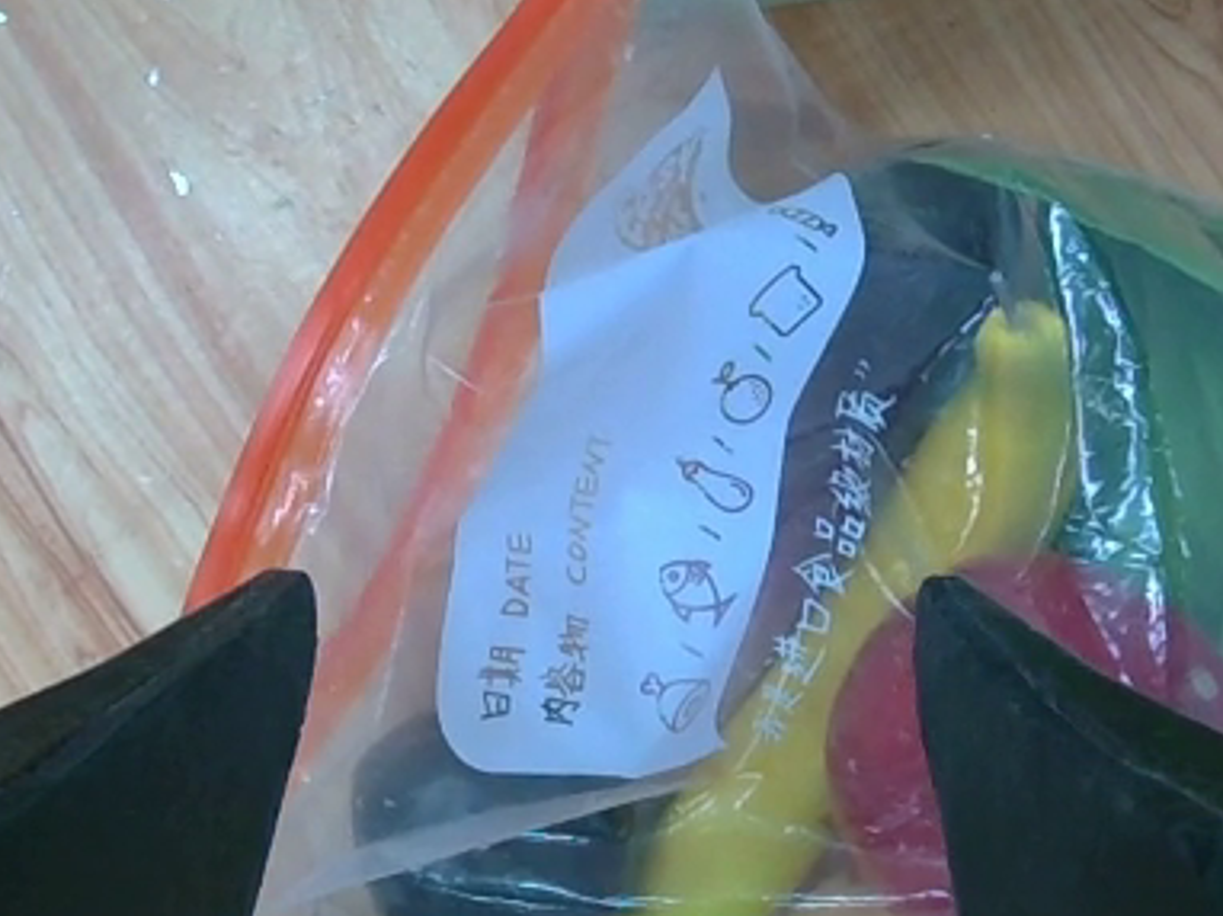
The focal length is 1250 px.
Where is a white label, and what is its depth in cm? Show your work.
Pixel: (613, 549)
Endpoints: (547, 772), (729, 171)
Size in pixels = sqrt((729 - 547)^2 + (772 - 171)^2) = 628 px
Physical size: about 10.4 cm
Distance = focal length * physical size / size in pixels = 1250 * 10.4 / 628 = 20.7 cm
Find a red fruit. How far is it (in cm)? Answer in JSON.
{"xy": [1102, 613], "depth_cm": 20.8}
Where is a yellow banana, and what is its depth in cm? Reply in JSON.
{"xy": [987, 482], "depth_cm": 21.2}
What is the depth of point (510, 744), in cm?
19.3
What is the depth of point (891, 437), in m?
0.208
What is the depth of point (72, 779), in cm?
8.9
